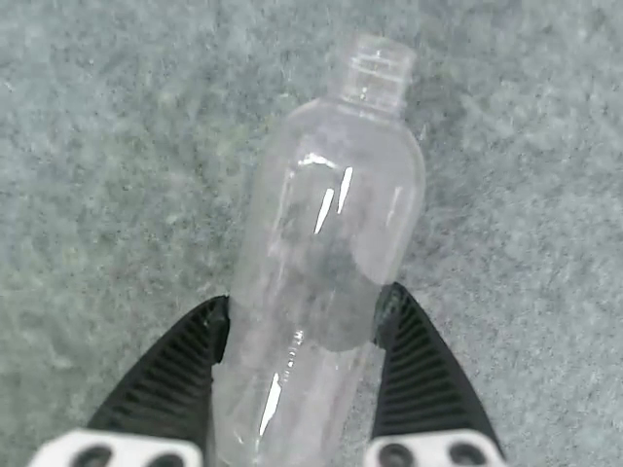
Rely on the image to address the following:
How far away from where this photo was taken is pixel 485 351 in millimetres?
200

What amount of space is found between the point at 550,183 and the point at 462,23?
0.257ft

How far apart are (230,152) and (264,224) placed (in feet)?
0.091

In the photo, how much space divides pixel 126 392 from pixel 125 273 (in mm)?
69

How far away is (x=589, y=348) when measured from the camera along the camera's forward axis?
21.8 cm

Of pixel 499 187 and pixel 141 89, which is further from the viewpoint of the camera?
pixel 499 187

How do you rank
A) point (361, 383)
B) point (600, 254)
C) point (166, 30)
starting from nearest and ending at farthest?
point (166, 30) → point (361, 383) → point (600, 254)

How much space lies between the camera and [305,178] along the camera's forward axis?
0.471ft

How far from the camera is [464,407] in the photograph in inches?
3.42

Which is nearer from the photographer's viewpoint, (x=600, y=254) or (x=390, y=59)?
(x=390, y=59)

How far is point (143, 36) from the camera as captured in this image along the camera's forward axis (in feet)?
0.455

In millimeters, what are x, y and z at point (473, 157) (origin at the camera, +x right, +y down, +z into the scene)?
(62, -31, 179)

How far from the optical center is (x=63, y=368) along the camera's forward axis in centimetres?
14.6

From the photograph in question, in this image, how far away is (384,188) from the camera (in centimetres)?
15.0

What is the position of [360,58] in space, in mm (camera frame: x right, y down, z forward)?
(14, -62, 156)

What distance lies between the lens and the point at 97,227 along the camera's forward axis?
143 mm

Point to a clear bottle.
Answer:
(327, 243)

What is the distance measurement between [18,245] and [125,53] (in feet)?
0.225
